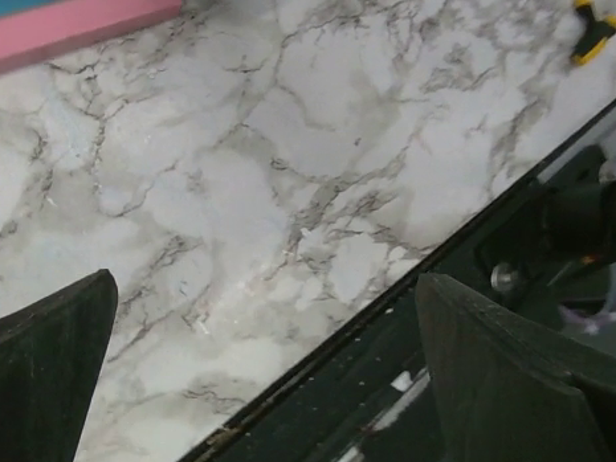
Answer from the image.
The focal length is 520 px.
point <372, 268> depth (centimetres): 39.4
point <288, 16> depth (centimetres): 37.6
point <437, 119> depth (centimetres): 43.4
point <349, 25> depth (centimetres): 40.0
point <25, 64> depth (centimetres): 29.2
